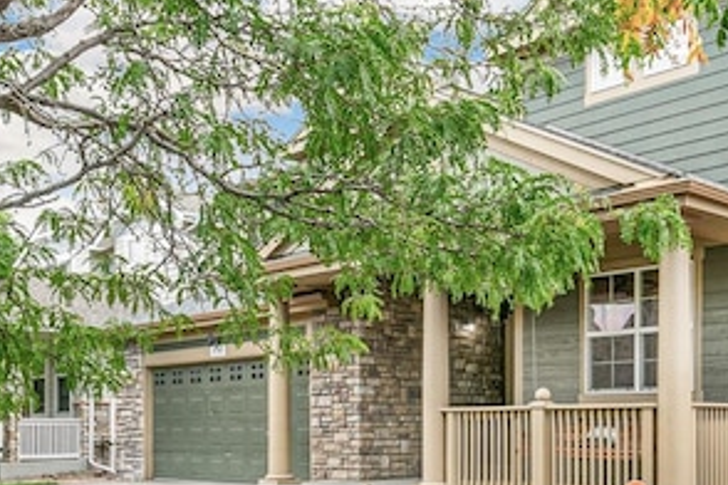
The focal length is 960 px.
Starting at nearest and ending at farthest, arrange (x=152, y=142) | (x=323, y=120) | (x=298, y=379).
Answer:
(x=323, y=120), (x=152, y=142), (x=298, y=379)

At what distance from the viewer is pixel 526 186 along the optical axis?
182 inches

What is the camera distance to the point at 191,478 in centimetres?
1611

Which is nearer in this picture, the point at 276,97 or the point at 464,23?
the point at 276,97

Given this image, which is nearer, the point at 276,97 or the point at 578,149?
the point at 276,97

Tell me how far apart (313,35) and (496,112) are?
3.06ft

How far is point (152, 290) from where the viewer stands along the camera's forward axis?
544 cm

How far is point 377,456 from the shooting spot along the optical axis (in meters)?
12.6

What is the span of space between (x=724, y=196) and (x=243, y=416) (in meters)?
8.47

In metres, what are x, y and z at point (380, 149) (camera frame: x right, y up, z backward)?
(0.07, 0.41, -4.32)

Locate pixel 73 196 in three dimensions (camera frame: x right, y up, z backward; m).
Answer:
(-1.65, 0.25, -5.46)

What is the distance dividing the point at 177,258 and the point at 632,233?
8.14 feet

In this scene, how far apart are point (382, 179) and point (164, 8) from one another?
1.27 metres

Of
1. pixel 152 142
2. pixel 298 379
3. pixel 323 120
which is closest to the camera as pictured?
pixel 323 120

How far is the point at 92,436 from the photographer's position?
19.4 meters

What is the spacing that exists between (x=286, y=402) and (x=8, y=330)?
25.9ft

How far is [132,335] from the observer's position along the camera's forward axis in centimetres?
598

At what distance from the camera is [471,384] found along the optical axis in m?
12.7

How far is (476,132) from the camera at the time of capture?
443 cm

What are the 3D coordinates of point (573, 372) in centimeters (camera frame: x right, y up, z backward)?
(261, -163, -1193)

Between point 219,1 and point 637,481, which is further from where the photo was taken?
point 637,481

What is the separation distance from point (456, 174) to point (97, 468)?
16.1m

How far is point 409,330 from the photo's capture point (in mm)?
13145
